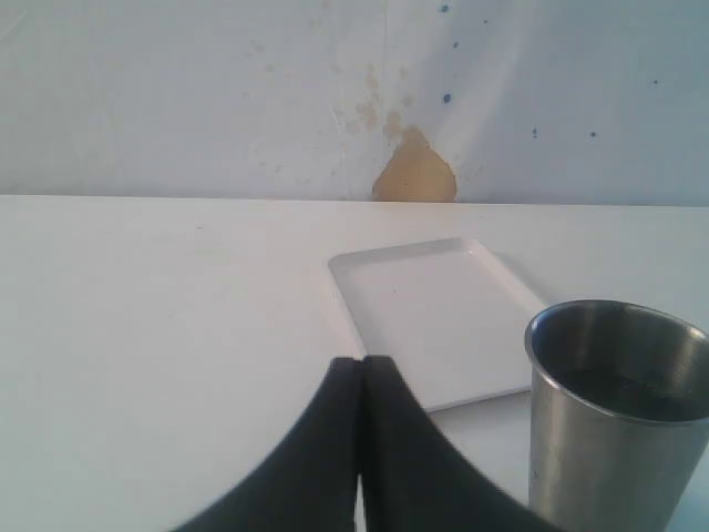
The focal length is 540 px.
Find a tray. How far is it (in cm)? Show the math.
Location: (438, 316)
Edges: (361, 338), (537, 299)
Apparent span = √((537 - 361)² + (338 - 299)²) = 180 px
Physical span ≈ 17.3 cm
Depth = focal length × physical span / apparent span = 540 × 17.3 / 180 = 51.9 cm
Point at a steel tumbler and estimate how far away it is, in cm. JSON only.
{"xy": [615, 416], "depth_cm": 21.6}
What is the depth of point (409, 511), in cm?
6.3
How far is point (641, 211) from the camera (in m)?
0.726
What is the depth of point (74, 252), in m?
0.637
